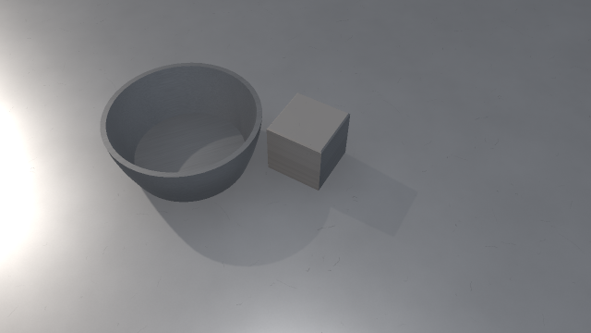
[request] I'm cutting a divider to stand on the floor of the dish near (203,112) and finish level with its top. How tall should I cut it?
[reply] 0.040 meters
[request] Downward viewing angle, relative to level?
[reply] 51 deg
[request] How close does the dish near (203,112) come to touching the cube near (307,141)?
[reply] 0.005 meters
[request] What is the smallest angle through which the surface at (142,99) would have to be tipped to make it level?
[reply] 76 deg
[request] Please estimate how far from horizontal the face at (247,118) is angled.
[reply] 74 deg
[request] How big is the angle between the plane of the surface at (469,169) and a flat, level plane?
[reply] 0 deg
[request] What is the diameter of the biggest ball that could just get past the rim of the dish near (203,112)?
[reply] 0.104 meters
